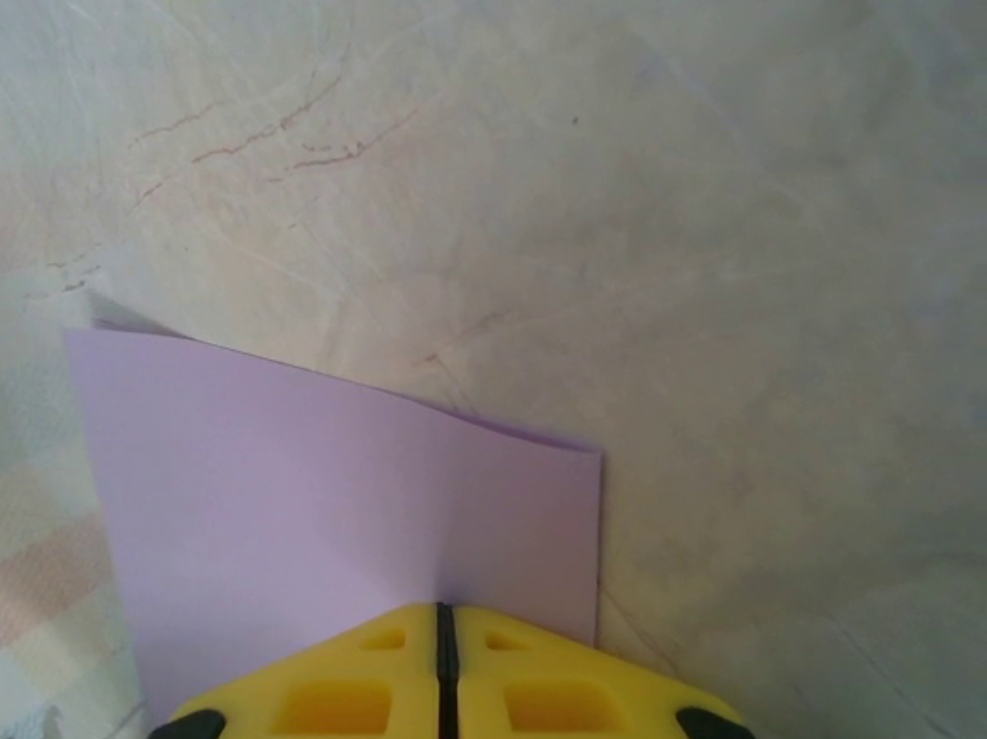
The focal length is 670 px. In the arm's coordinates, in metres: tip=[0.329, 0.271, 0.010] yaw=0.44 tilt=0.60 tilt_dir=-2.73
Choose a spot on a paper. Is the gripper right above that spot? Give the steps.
Paper: pixel (287, 503)
Spot straight below the gripper: (453, 634)
Offset right in the image ≈ -0.032 m
Offset up in the image ≈ 0.010 m
Image right, in the arm's axes = (cos(yaw), sin(yaw)) = (cos(0.44), sin(0.44)) = (0.905, 0.426)
Image up, in the arm's axes = (-sin(yaw), cos(yaw)) = (-0.426, 0.905)
Move = offset right · image right + offset up · image up = -0.032 · (0.905, 0.426) + 0.010 · (-0.426, 0.905) = (-0.033, -0.005) m
Goal = tip + move = (0.329, 0.271) + (-0.033, -0.005) = (0.296, 0.266) m
Length of the move = √((-0.033)² + (-0.005)²) = 0.033 m
Lined up (within 0.02 m)? 0.033 ≥ 0.02, so no
